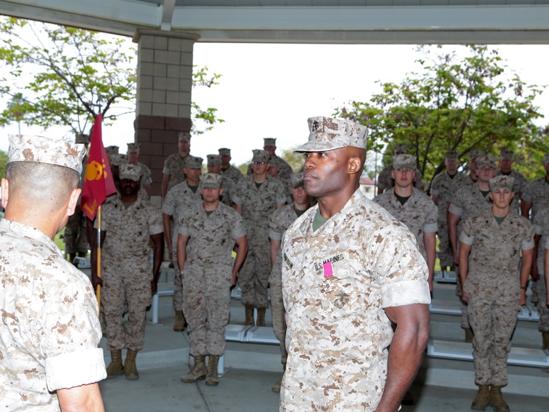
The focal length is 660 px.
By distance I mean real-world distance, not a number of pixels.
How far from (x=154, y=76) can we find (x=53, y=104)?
5.93 m

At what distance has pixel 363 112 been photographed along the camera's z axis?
15.0m

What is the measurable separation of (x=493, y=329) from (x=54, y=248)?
16.7 ft

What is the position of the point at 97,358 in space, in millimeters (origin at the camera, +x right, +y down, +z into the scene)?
(-498, 428, 1857)

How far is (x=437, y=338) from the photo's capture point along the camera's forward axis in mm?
7855

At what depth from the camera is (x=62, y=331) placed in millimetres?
1810

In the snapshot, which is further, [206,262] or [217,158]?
[217,158]

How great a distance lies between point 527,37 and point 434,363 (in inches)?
204

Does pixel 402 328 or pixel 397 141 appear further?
pixel 397 141

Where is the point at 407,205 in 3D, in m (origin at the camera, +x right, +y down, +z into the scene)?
(1.33, -0.01, 6.59)

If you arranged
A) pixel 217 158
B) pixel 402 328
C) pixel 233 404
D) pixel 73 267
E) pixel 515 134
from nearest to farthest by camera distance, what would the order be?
pixel 73 267 < pixel 402 328 < pixel 233 404 < pixel 217 158 < pixel 515 134

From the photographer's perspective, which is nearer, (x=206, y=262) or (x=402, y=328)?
(x=402, y=328)

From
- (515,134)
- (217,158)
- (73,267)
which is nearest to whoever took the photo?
(73,267)

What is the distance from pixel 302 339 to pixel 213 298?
401 cm

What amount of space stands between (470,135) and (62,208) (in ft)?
43.7

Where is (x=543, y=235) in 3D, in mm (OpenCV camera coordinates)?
(3077, 333, 7537)

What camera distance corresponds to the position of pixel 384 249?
8.49 ft

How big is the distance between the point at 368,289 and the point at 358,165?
0.58 m

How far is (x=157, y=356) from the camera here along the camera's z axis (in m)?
7.21

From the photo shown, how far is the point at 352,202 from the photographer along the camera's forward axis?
284 centimetres

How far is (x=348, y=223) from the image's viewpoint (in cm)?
277

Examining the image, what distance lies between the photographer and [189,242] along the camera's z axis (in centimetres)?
684

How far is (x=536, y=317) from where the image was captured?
806 cm
